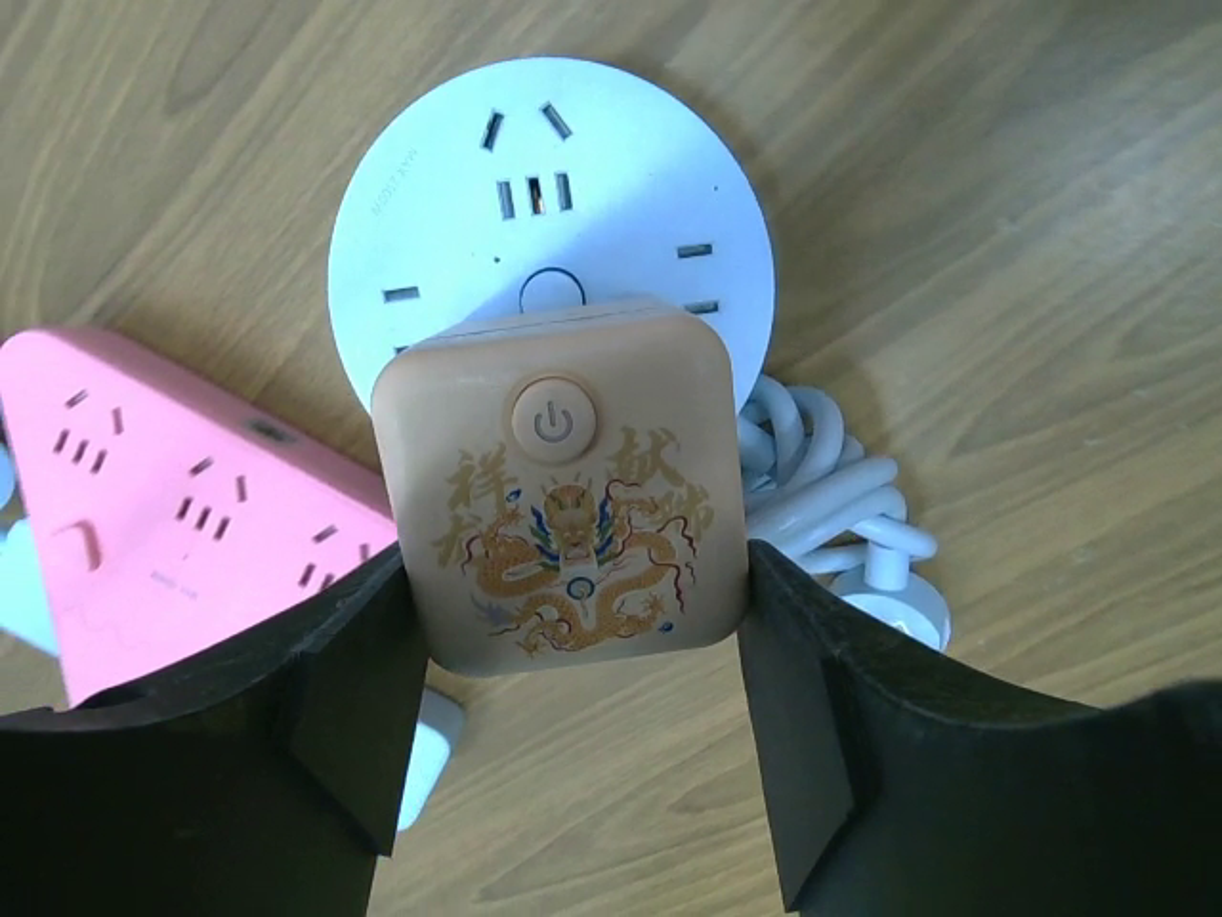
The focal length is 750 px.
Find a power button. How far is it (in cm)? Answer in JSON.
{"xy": [554, 411], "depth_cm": 11.4}
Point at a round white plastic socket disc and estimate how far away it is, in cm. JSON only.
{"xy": [545, 182], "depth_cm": 16.1}
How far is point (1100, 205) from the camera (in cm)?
17.1
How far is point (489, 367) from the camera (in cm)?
11.3
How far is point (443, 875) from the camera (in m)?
0.338
